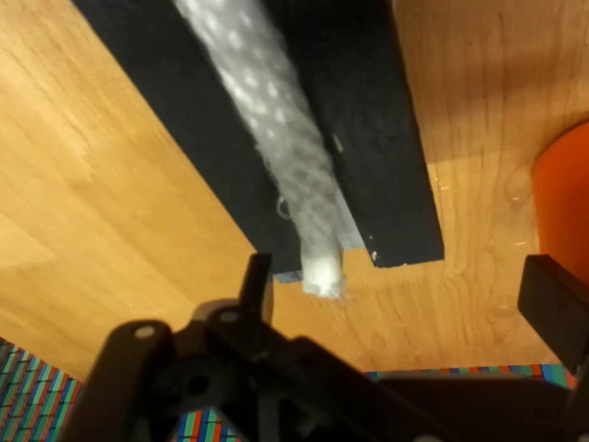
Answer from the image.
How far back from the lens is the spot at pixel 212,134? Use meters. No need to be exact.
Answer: 0.14 m.
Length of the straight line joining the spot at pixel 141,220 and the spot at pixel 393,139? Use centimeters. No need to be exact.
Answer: 18 cm.
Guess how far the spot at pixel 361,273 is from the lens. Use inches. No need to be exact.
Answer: 12 in.
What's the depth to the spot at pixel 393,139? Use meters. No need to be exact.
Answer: 0.13 m.
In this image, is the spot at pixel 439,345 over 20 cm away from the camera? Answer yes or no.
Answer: Yes.
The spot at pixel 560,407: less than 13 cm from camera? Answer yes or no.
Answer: Yes.
